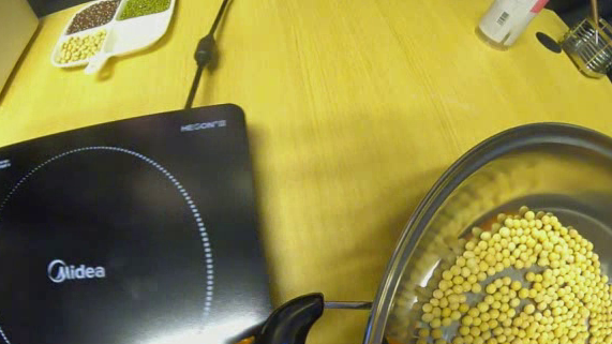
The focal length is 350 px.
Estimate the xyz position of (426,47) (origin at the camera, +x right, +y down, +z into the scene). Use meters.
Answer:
(0.112, -0.137, 0.294)

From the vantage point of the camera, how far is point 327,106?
0.251 meters

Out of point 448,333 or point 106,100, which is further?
point 106,100

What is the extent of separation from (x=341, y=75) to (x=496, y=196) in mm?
158

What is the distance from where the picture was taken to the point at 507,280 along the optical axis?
0.587 ft

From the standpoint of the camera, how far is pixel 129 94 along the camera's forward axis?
241 millimetres

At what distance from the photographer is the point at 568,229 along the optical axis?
0.623ft

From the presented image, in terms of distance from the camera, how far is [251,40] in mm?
277

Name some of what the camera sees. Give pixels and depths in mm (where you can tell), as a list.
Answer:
- small bottle (517, 1): 261 mm
- round wooden table (341, 90): 259 mm
- black induction cooktop (105, 262)
- wire basket (595, 46)
- steel pot (547, 241): 187 mm

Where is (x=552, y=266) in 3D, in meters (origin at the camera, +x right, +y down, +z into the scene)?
(0.167, 0.068, 0.180)

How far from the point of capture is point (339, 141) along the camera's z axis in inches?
9.41

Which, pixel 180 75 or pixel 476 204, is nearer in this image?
pixel 476 204

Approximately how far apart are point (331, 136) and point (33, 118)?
0.841 ft

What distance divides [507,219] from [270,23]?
268 millimetres

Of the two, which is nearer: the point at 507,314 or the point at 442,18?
the point at 507,314

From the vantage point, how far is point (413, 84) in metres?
0.270

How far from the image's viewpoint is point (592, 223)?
18.5 cm

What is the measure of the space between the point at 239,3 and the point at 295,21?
6.5 cm
